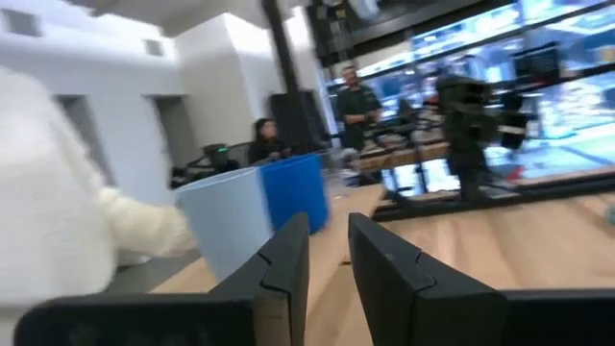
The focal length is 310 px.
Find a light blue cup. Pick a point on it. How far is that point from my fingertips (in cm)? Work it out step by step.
Where the fingertips would meet: pixel (336, 225), depth ≈ 10.9 cm
Light blue cup: pixel (223, 201), depth ≈ 25.6 cm
Forward = object depth - fingertip depth = 25.6 - 10.9 = 14.7 cm
Right of the fingertips ≈ -7.8 cm
Down from the fingertips ≈ 0.5 cm
Total distance = sqrt(forward^2 + right^2 + down^2) = sqrt(14.7^2 + (-7.8)^2 + 0.5^2) = 16.6 cm
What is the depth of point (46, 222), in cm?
61.7
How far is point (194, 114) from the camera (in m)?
4.77
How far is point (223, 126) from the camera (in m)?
4.64
